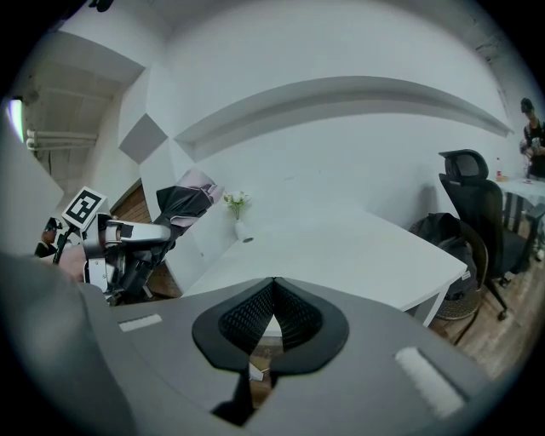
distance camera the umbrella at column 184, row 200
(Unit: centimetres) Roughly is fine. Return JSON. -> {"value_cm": 22}
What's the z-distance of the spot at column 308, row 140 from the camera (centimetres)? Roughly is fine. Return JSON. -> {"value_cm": 63}
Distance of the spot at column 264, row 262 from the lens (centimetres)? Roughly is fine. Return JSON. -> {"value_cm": 45}
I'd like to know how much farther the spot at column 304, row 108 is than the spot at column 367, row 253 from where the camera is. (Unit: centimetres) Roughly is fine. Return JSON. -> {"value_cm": 26}
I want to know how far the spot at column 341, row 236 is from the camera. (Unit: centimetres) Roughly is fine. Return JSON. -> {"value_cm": 48}
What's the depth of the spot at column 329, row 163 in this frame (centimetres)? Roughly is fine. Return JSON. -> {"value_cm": 64}
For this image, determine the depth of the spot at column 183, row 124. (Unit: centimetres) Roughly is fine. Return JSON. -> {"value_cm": 55}
